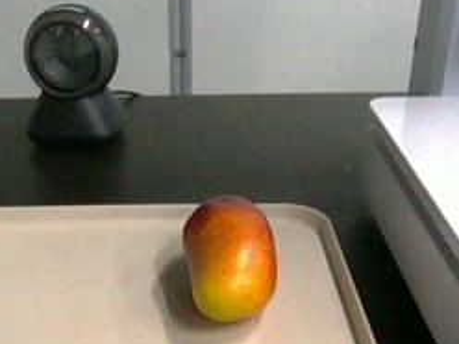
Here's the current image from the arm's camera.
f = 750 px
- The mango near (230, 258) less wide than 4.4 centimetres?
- no
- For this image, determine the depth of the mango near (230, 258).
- 46 centimetres
